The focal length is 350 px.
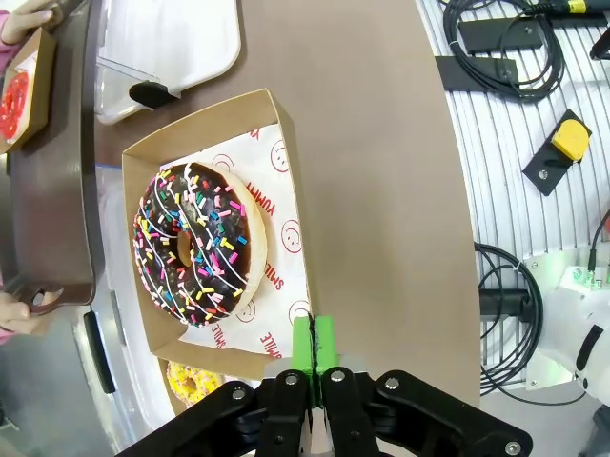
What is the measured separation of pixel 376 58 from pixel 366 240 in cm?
23.4

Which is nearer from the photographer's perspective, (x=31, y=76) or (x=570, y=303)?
(x=31, y=76)

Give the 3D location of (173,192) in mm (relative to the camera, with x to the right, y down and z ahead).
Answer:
(-70, -22, 175)

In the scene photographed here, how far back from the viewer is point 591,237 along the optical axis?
0.43 meters

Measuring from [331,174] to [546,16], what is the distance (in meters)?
0.50

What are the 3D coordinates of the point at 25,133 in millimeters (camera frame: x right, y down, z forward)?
(-332, -119, 302)

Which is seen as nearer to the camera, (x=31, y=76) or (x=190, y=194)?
(x=190, y=194)

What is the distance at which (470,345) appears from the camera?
0.38 meters

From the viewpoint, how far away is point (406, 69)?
387 mm

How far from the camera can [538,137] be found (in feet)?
1.51

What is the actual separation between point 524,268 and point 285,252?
446mm

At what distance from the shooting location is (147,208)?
188 mm

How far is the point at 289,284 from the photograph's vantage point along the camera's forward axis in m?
0.19

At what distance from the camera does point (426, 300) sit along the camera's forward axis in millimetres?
394

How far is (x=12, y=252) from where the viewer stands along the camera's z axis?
0.37m

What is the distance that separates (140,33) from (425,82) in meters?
0.50

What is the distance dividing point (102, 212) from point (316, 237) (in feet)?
1.24

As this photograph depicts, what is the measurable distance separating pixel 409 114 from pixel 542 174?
26.0 cm

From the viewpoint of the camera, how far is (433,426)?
8.1 cm

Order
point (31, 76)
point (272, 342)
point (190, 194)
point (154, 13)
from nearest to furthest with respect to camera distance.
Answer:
point (190, 194) < point (272, 342) < point (31, 76) < point (154, 13)

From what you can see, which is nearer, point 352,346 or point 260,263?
point 260,263

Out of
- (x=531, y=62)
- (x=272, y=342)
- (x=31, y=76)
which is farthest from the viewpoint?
(x=531, y=62)

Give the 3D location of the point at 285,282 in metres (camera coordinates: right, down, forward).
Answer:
(-0.011, 0.027, 0.191)
